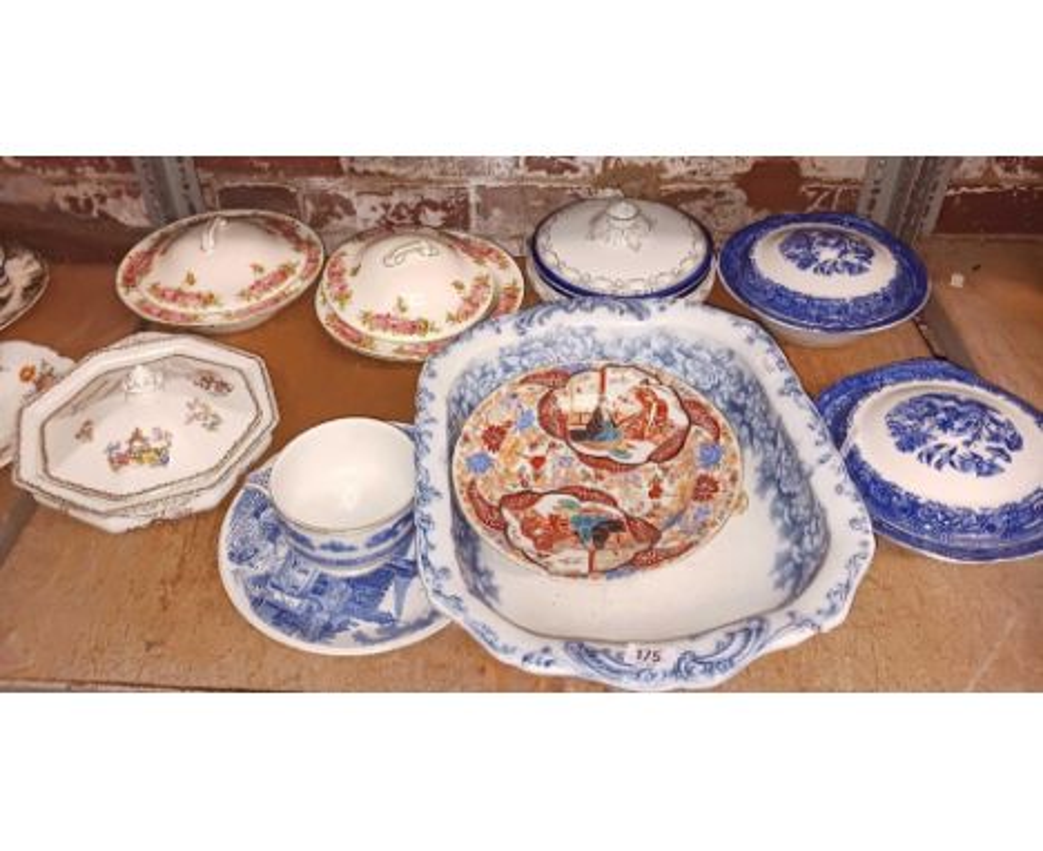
[request] Measure the blue and white saucer located at column 317, row 591 for me, longest side. Round it.
[reply] About 0.2 m, I think.
[request] Not the pixel distance, the real one: how far is the floral lidded tureen located at column 145, row 431 from the blue and white lidded dish located at column 823, row 277? Round it.
[reply] The distance is about 0.7 m.
[request] how long is the blue and white lidded dish located at column 823, row 277
Round it.
[reply] I'd put the blue and white lidded dish located at column 823, row 277 at 0.2 m.
[request] Camera-to-blue and white lidded dish located at column 823, row 277 range? Round it.
[reply] I'd say 1.5 m.
[request] the depth at the floral lidded tureen located at column 145, row 431? Round it.
[reply] 1.4 m, roughly.
